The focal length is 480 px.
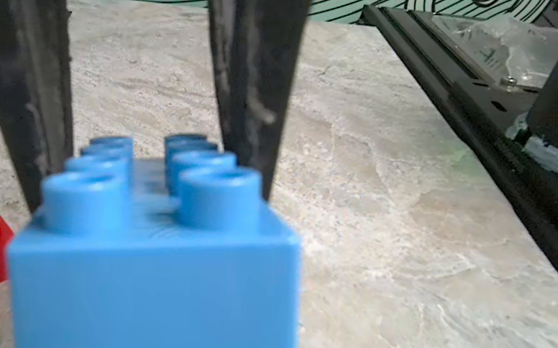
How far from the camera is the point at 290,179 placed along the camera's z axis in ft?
0.885

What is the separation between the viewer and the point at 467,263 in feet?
0.795

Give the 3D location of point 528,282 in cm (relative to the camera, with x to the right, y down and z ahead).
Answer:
(10.2, 4.5, 24.2)

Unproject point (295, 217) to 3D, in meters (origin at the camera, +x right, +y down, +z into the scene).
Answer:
(0.005, 0.020, 0.241)

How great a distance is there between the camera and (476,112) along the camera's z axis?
1.209 ft

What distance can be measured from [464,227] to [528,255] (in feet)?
0.090

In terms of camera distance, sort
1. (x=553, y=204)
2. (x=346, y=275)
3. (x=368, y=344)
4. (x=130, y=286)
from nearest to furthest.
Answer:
1. (x=130, y=286)
2. (x=368, y=344)
3. (x=346, y=275)
4. (x=553, y=204)

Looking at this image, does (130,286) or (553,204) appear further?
(553,204)

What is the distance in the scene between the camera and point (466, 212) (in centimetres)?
27.9

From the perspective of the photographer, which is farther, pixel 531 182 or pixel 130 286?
pixel 531 182

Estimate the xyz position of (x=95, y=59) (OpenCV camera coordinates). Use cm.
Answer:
(-13.7, -8.1, 34.6)

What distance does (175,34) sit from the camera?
0.420 metres

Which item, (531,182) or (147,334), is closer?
(147,334)

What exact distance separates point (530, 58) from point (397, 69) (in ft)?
0.392

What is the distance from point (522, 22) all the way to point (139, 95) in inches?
16.46

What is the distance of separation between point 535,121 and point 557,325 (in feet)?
0.431

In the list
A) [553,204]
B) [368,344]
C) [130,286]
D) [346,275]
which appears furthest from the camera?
[553,204]

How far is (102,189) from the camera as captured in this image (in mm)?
53

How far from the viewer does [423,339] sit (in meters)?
0.197

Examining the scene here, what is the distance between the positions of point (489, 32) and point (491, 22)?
0.021 meters

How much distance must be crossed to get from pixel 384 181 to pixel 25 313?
0.253 m

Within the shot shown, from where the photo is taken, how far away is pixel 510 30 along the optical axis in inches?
21.05

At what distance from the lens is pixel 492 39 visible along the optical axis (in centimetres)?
50.8
